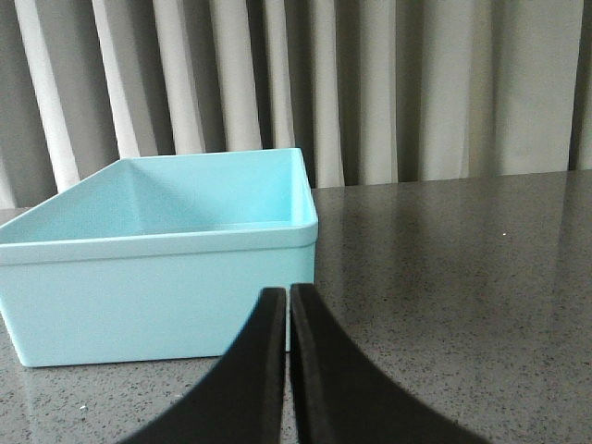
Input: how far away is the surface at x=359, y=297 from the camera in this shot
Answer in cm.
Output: ~40.9 cm
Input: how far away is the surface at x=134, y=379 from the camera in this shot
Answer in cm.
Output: ~31.6 cm
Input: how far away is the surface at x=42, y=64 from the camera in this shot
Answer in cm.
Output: ~69.3 cm
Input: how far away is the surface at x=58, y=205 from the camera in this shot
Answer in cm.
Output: ~39.6 cm
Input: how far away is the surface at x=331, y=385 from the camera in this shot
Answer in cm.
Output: ~7.1 cm
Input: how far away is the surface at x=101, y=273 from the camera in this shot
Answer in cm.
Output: ~30.4 cm
